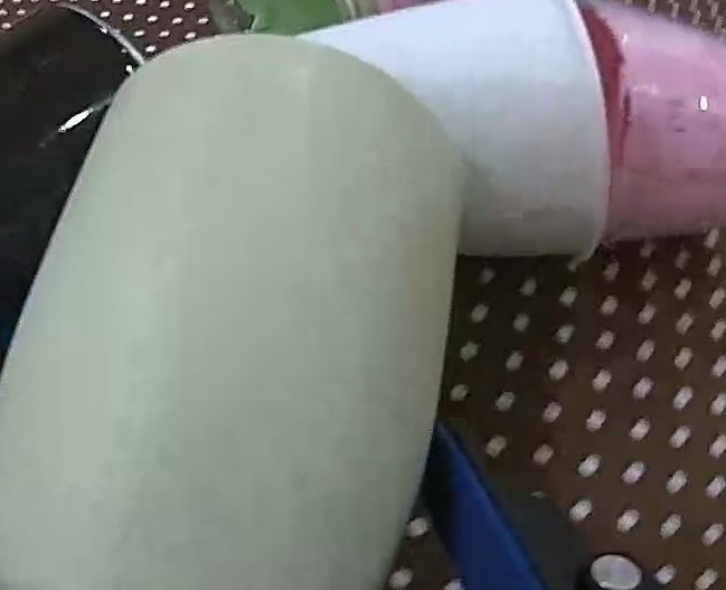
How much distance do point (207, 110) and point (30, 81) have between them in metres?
0.065

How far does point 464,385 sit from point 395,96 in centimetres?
7.8

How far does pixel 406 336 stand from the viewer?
4.19 inches

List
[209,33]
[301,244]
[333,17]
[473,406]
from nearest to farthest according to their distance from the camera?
1. [301,244]
2. [473,406]
3. [333,17]
4. [209,33]

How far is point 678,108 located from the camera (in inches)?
5.56

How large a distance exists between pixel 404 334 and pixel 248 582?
0.044 m

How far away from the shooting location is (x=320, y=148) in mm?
103

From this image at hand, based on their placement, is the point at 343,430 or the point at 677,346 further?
the point at 677,346

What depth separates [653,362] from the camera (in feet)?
0.563

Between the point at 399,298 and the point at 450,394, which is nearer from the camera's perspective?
the point at 399,298

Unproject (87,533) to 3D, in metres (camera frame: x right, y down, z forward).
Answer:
(-0.033, 0.030, 0.077)

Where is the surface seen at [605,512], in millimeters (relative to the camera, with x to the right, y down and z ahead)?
(58, 49, 147)

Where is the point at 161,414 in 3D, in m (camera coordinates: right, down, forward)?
(-0.025, 0.015, 0.084)

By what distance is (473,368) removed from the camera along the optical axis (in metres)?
0.169

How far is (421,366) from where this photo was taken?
10.9 centimetres

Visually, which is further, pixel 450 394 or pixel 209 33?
pixel 209 33

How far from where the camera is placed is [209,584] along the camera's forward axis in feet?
0.256

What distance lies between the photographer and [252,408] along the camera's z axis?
87mm

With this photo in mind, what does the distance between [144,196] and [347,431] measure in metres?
0.045

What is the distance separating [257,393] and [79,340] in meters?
0.026

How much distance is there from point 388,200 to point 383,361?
25 mm

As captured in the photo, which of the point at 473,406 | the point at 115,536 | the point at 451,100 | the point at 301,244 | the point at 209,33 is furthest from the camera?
the point at 209,33

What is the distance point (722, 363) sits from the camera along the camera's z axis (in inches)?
6.83
